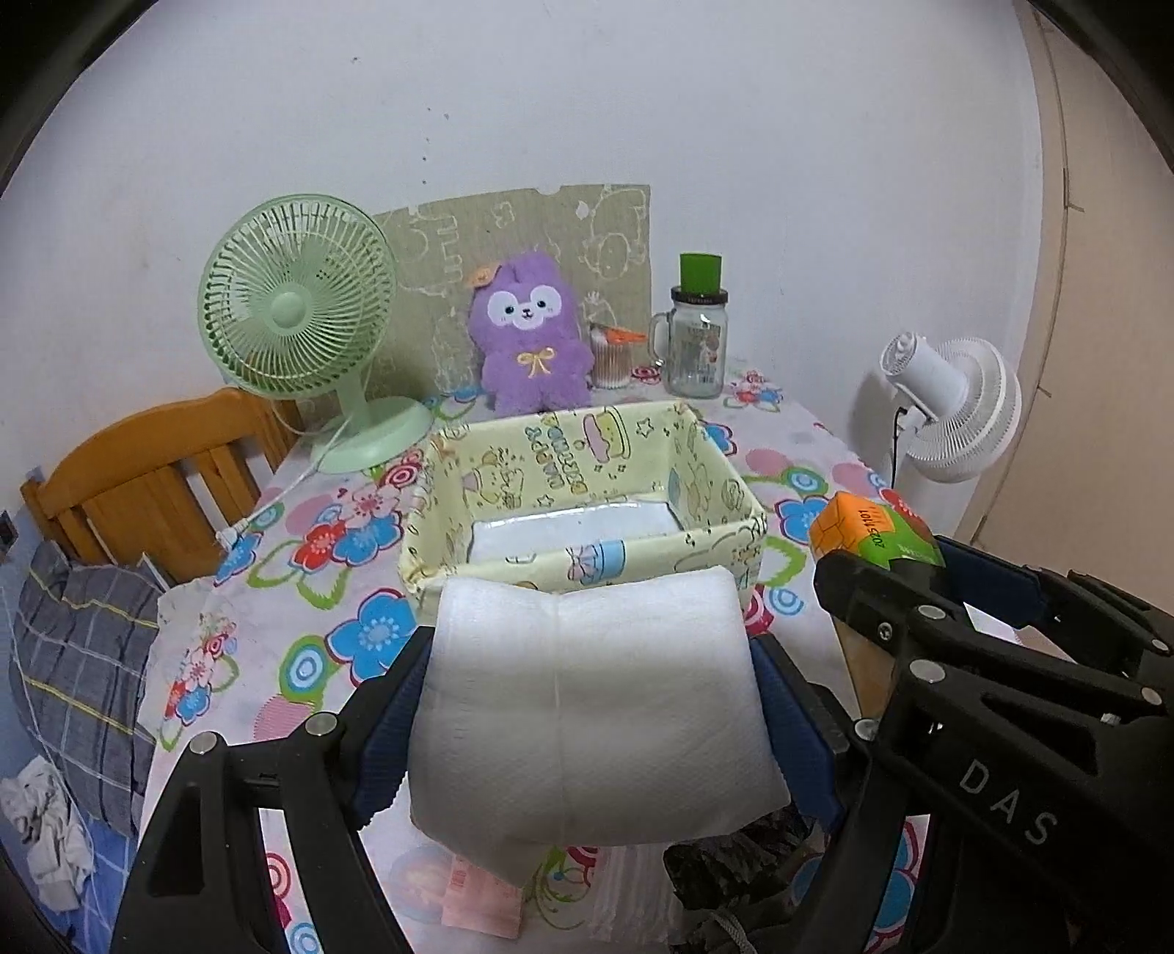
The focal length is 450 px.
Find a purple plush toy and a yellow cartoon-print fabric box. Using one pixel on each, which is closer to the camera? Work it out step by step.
Purple plush toy: at (523, 326), depth ≈ 50.1 cm
Yellow cartoon-print fabric box: at (629, 452), depth ≈ 35.6 cm
Compare the depths: 35.6 < 50.1
Closer: yellow cartoon-print fabric box
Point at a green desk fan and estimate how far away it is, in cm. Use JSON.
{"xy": [299, 282], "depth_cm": 30.9}
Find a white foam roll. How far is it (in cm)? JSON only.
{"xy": [605, 713], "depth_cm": 9.4}
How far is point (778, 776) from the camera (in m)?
0.085
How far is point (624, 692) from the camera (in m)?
0.097
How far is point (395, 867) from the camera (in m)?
0.170
